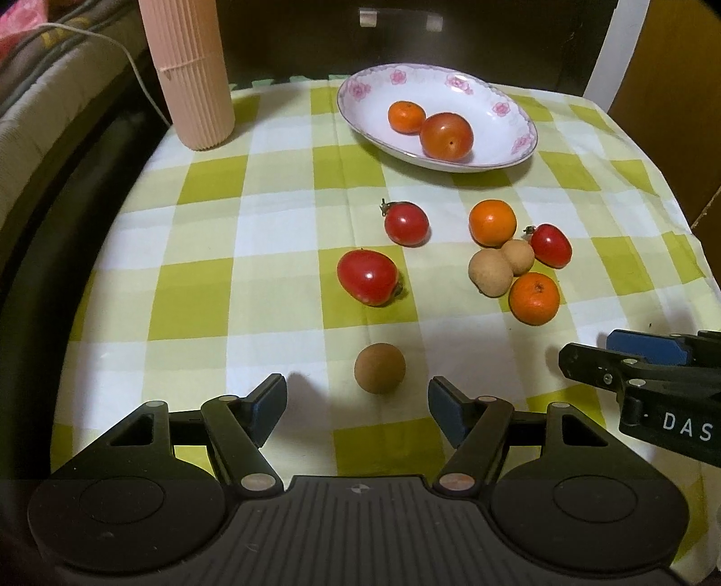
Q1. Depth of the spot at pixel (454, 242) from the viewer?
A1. 22.7 cm

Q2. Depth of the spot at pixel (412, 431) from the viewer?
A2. 16.6 cm

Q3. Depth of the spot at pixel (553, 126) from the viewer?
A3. 30.8 cm

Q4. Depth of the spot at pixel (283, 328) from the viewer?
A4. 19.0 cm

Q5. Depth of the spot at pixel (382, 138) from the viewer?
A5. 26.6 cm

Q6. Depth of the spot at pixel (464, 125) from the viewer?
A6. 22.7 cm

